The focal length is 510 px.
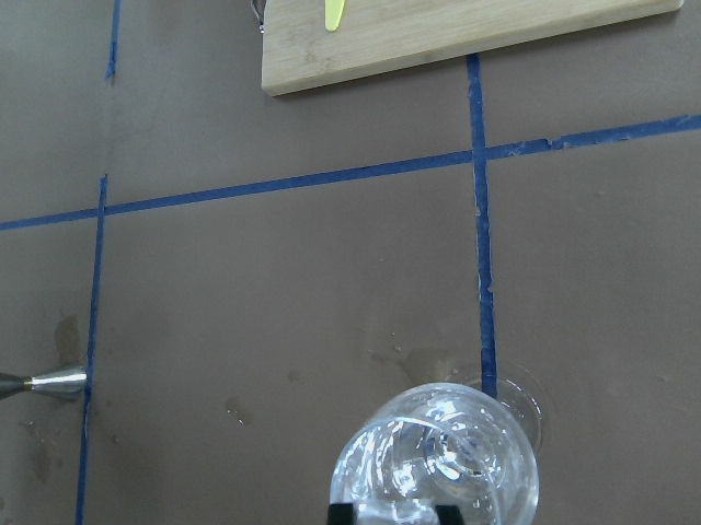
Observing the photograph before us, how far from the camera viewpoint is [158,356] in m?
0.48

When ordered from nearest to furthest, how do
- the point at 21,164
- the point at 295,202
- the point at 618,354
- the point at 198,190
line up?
the point at 618,354, the point at 295,202, the point at 198,190, the point at 21,164

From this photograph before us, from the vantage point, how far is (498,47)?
39.3 cm

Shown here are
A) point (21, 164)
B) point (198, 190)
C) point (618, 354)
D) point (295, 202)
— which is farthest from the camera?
point (21, 164)

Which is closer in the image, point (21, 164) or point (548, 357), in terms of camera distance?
point (548, 357)

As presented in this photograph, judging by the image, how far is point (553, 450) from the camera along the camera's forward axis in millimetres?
338

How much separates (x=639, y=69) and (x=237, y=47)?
356 millimetres

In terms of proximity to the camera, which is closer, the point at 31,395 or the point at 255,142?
the point at 255,142

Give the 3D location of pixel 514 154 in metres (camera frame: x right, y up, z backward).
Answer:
(0.121, 0.079, -0.377)

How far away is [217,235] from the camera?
1.566 ft

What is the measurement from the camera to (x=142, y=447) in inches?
18.77

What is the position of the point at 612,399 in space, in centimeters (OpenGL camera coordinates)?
(17.0, -9.1, -32.9)

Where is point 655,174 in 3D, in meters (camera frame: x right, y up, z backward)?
(0.203, 0.058, -0.337)

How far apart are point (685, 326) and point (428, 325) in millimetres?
165

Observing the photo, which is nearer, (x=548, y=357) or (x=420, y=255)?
(x=548, y=357)

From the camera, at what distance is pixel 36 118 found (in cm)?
61.6

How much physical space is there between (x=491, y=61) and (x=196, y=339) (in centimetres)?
34.9

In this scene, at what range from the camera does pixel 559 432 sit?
339 mm

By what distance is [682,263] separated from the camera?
324 mm

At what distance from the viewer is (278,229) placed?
45.1 centimetres

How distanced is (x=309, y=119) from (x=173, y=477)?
1.134 ft

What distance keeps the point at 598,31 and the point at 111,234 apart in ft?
1.59

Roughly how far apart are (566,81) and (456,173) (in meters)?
0.10
